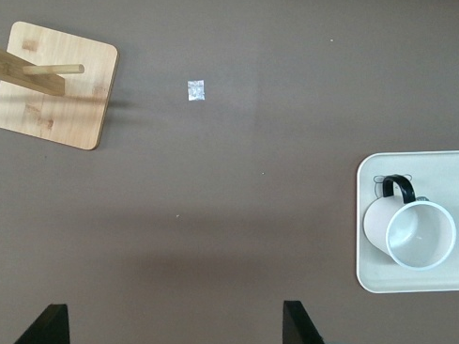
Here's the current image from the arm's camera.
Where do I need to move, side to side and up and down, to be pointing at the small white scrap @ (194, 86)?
right by 0.0 cm / up by 15.8 cm
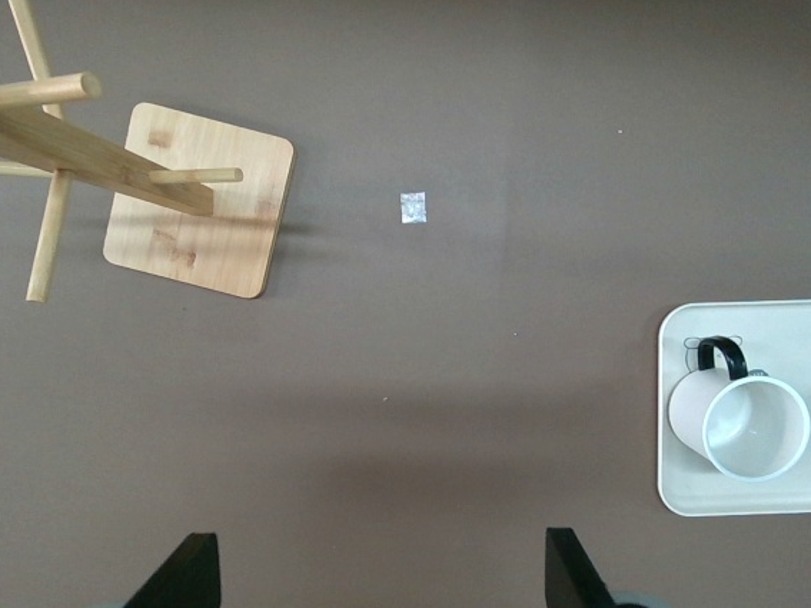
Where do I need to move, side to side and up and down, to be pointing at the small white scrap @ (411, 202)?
right by 0.0 cm / up by 15.7 cm
